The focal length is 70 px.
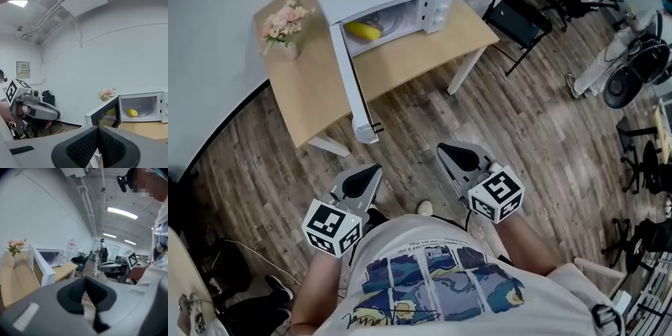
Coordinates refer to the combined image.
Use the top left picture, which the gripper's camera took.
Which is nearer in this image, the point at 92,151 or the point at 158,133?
the point at 92,151

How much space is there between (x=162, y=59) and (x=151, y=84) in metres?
0.485

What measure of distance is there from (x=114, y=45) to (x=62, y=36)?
164.0 centimetres

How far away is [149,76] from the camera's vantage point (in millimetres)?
930

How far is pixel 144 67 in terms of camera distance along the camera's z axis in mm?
970

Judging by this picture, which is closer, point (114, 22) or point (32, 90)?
point (32, 90)

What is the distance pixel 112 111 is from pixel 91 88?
115.3cm

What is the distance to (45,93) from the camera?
2.367m

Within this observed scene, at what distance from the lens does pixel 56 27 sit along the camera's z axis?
2054 millimetres

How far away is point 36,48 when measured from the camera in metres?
2.546

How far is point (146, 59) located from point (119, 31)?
2.491ft

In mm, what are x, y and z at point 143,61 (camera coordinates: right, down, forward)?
(998, -410, 979)

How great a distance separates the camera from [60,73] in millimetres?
2101

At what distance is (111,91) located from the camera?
683 mm

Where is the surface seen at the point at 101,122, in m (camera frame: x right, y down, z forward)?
(0.083, 0.188, 0.322)

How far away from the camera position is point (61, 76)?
2073mm

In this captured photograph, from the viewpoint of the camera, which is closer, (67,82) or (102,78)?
(102,78)
